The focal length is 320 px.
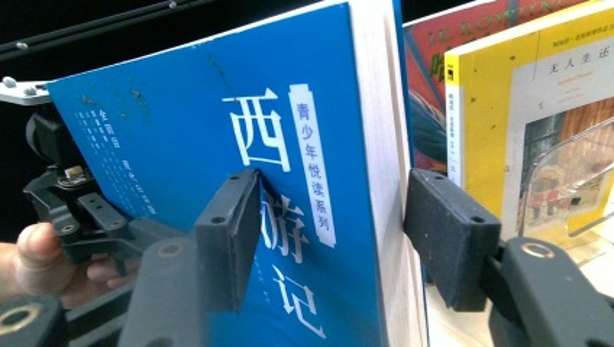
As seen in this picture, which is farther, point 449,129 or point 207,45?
point 449,129

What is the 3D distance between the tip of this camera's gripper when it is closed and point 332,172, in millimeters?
16

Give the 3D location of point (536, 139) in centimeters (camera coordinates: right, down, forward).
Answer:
(17.4, -2.5, 23.6)

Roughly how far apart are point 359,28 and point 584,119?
0.871 feet

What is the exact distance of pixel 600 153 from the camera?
258 mm

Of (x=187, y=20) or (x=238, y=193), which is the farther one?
(x=187, y=20)

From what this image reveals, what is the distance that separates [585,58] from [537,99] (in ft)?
0.129

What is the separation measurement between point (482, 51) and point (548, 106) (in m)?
0.077

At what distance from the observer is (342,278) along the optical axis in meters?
0.115

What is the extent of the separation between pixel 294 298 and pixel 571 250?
1.013 ft

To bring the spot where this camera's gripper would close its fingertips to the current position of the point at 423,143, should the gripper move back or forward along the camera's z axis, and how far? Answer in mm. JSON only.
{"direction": "forward", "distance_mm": 143}

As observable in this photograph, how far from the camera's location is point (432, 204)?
0.269 ft

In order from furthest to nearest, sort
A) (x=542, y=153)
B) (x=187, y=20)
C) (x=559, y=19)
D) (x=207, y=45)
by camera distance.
1. (x=187, y=20)
2. (x=542, y=153)
3. (x=559, y=19)
4. (x=207, y=45)

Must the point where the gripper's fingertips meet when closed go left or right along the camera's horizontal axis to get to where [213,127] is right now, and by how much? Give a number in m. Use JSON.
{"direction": "left", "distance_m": 0.045}

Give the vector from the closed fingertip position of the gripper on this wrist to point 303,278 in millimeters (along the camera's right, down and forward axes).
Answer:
(-10, 37, 18)

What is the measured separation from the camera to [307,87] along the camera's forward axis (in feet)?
0.297

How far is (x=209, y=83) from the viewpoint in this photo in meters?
0.114

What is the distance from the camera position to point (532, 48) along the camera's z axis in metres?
0.200

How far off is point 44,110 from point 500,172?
31.0cm

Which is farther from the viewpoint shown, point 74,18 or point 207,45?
point 74,18

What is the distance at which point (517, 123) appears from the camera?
0.740 ft

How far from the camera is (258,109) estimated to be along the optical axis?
10.6 centimetres

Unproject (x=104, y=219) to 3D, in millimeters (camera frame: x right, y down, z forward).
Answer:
(-112, 26, 174)

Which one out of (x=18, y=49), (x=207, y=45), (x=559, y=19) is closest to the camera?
(x=207, y=45)

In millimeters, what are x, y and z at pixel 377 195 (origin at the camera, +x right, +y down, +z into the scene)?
(18, 6, 81)

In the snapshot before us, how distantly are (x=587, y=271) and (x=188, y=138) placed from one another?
356mm

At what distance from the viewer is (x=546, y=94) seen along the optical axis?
0.220m
